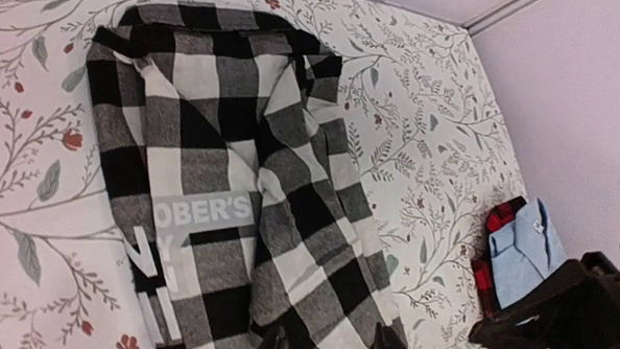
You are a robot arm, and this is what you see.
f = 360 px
Question: fingertips—the cloth at pixel <214, 99> distance in centimetres?
Answer: 22.9 cm

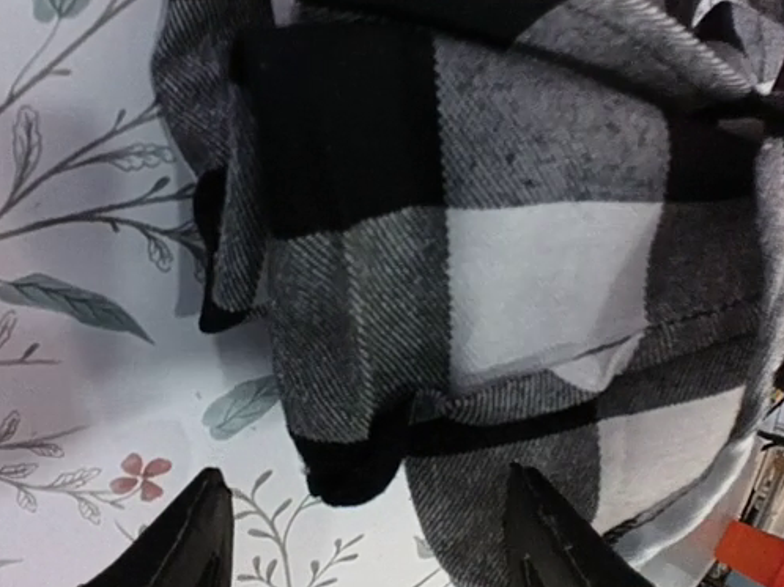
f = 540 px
Question: fingertips—the cloth at pixel <518, 213> distance in centimetres?
Answer: 6.0 cm

